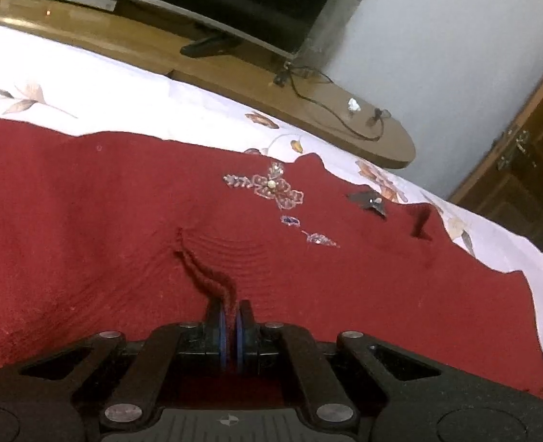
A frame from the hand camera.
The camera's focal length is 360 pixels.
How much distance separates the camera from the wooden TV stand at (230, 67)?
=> approx. 66.8 cm
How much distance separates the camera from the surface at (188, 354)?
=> approx. 9.5 cm
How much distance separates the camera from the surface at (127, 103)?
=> approx. 22.6 cm
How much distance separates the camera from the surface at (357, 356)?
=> approx. 8.6 cm
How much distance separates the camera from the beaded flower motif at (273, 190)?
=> approx. 24.0 cm
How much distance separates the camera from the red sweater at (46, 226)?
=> approx. 12.6 cm
